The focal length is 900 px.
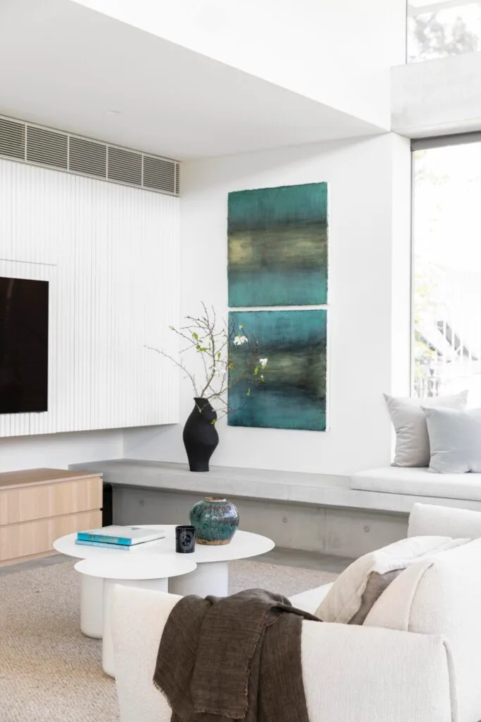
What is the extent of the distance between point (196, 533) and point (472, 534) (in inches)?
53.1

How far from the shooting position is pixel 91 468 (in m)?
6.63

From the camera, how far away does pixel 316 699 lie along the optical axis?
80.2 inches

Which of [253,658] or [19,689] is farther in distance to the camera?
[19,689]

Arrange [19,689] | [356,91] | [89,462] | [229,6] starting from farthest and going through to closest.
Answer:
1. [89,462]
2. [356,91]
3. [229,6]
4. [19,689]

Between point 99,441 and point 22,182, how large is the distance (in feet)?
6.94

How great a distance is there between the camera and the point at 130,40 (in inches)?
173

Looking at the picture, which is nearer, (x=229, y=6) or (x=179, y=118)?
(x=229, y=6)

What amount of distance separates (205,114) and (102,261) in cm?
141

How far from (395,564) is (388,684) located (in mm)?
418

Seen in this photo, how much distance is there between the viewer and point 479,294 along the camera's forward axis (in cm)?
613

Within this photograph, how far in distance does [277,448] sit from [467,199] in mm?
2195

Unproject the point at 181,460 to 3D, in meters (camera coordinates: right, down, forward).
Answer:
(-0.46, 0.78, 7.08)

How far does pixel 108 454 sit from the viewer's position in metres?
7.10

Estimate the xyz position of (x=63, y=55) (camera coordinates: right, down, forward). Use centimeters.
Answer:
(-90, -156, 462)

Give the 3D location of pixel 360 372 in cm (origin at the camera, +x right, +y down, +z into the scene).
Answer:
(83, 8, 624)

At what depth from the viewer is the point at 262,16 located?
5.02 metres

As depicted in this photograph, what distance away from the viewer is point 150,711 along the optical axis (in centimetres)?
229

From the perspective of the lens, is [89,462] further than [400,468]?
Yes

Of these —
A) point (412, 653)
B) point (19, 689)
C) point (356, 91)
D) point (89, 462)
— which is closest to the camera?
point (412, 653)

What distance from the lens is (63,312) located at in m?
6.27

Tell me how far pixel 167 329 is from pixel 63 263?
1119mm

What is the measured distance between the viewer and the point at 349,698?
1.99 metres
